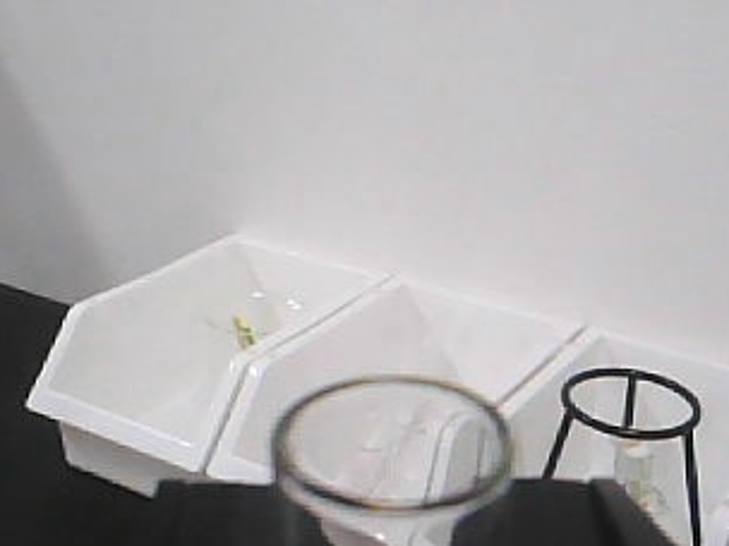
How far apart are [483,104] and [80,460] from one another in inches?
15.06

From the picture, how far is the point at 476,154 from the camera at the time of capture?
84.9cm

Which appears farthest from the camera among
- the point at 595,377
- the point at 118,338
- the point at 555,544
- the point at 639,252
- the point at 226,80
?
the point at 226,80

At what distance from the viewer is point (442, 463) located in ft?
0.385

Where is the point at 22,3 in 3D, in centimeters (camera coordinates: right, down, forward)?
(-29.9, -23.7, 104.1)

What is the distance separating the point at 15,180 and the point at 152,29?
9.37 inches

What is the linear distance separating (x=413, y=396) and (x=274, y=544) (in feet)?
0.099

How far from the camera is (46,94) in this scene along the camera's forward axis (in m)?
1.062

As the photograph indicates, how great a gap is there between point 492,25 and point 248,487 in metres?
0.730

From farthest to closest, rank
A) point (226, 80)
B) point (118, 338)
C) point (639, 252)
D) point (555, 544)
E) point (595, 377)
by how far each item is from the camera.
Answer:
point (226, 80)
point (118, 338)
point (639, 252)
point (595, 377)
point (555, 544)

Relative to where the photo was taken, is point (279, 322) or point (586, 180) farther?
point (279, 322)

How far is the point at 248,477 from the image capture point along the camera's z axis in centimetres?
73.9

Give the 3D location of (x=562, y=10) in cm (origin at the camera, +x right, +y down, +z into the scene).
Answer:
(13.1, -17.4, 78.1)

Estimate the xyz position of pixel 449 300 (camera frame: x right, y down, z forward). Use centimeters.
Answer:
(6.4, 2.1, 88.9)

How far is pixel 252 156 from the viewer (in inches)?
37.72

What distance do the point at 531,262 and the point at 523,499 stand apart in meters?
0.748

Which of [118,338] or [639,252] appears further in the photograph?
[118,338]

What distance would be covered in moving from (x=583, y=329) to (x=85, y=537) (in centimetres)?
36.7

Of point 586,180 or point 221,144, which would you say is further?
point 221,144

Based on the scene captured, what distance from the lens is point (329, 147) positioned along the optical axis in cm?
91.6

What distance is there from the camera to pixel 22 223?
1129 millimetres

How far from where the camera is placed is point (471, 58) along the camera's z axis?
82.6 cm

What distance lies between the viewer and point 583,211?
81.8cm
